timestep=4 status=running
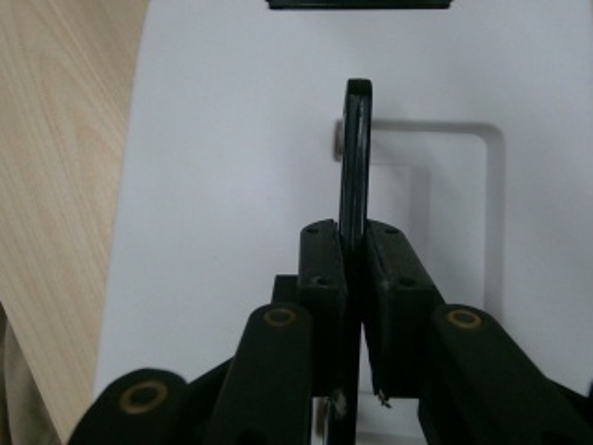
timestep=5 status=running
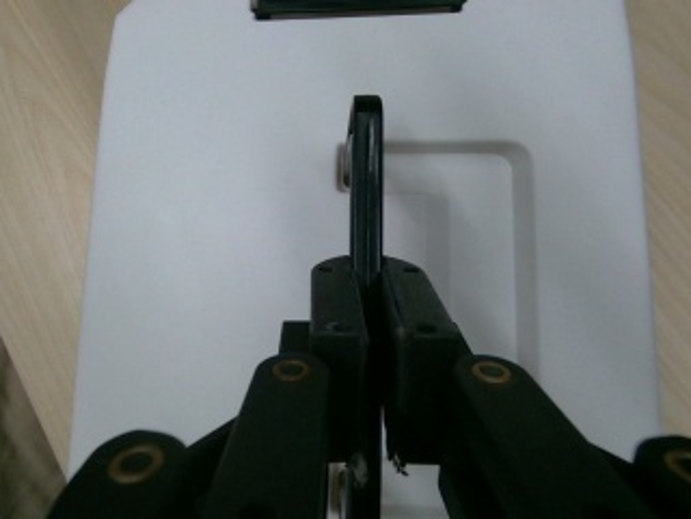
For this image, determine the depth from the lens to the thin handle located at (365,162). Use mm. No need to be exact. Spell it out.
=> ninety-four millimetres
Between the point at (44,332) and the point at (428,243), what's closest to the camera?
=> the point at (428,243)
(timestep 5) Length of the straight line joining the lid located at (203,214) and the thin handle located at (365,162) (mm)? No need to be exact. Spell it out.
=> sixty-six millimetres
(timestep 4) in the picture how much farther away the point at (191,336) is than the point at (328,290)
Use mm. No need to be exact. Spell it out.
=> ninety-three millimetres
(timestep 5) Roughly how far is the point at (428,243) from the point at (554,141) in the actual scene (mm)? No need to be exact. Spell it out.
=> forty-four millimetres
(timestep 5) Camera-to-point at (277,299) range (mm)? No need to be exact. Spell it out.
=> one hundred thirty-four millimetres
